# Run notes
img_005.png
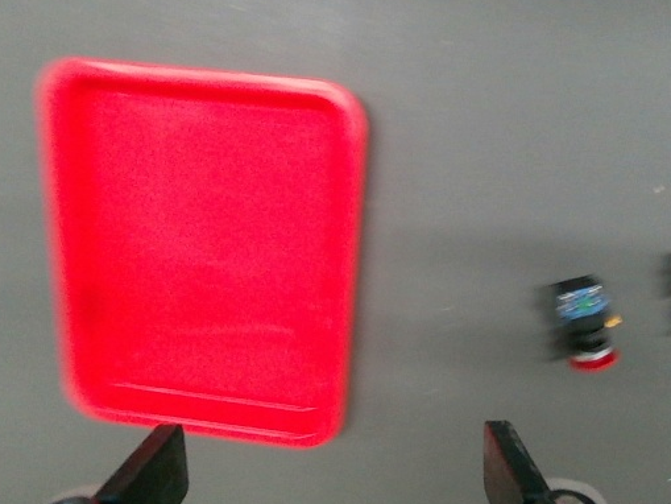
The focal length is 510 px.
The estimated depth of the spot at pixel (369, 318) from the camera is 463 mm.
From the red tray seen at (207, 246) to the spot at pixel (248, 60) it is 163 mm.
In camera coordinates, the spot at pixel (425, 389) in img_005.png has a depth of 472 mm.
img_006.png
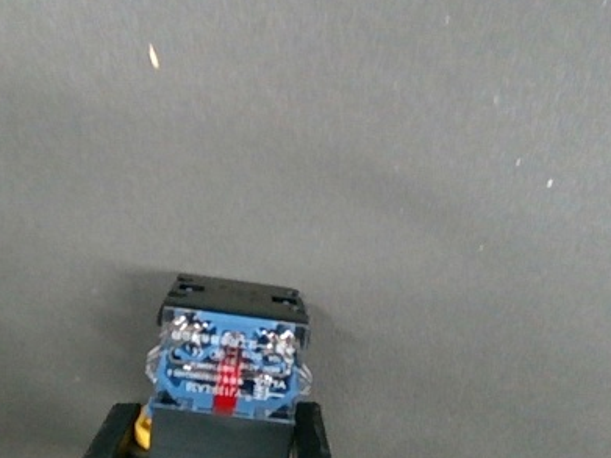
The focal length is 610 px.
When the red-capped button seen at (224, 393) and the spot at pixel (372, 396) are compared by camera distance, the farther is the spot at pixel (372, 396).
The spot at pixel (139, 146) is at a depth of 152 mm.
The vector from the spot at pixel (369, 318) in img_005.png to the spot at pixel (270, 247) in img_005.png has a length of 109 mm.
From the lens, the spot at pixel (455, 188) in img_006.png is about 160 mm away.
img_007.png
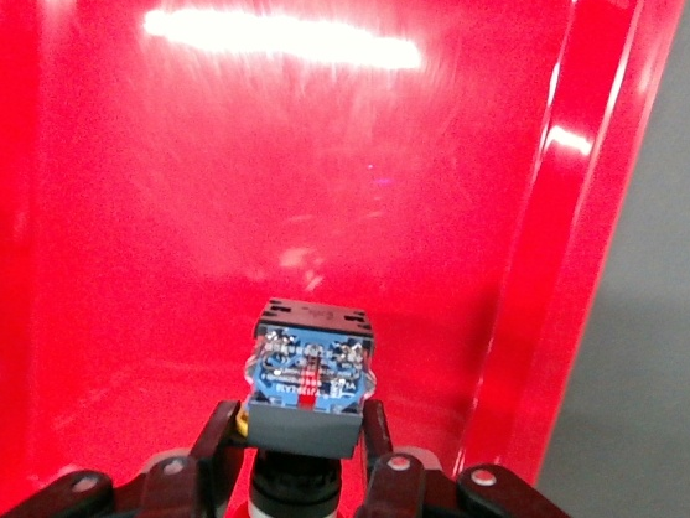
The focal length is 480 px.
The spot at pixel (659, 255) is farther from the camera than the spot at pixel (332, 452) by 62 mm.
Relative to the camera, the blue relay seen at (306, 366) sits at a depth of 138 mm.
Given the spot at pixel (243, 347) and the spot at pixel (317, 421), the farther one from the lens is the spot at pixel (243, 347).
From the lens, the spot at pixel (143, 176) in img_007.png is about 210 mm away.
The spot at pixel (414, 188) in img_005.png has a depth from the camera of 427 mm.
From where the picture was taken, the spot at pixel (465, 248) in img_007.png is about 202 mm away.
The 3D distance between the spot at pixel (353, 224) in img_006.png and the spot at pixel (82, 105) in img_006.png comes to 76 mm.
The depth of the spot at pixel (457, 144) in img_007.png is 195 mm.
